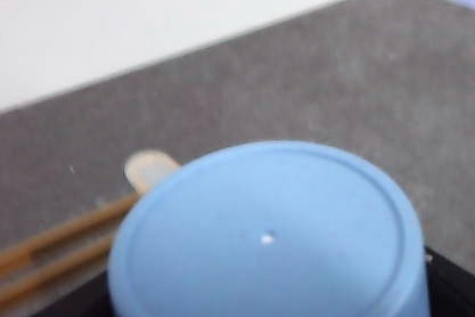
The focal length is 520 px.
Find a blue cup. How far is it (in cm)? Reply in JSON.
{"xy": [267, 270], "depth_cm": 8.4}
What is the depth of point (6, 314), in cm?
33.5
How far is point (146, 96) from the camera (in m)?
0.55
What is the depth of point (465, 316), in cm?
10.0
